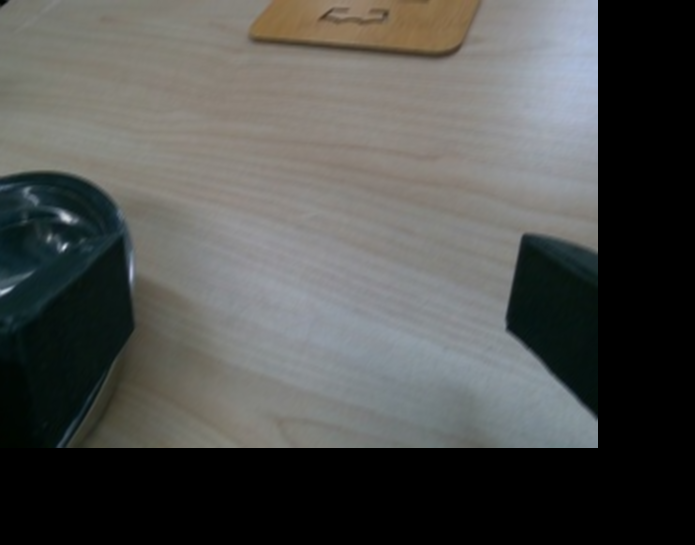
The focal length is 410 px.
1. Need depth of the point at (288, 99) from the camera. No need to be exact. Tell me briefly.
Depth: 23 centimetres.
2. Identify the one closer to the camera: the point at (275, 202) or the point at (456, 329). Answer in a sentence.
The point at (456, 329) is nearer the lens.
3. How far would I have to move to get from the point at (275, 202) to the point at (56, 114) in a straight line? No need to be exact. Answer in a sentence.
It's about 19 centimetres.
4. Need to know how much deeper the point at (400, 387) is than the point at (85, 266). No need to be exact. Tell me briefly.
6 centimetres behind.
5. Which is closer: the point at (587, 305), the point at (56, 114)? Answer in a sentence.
That would be the point at (587, 305).
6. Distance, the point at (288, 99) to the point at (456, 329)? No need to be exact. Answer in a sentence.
They're about 15 centimetres apart.
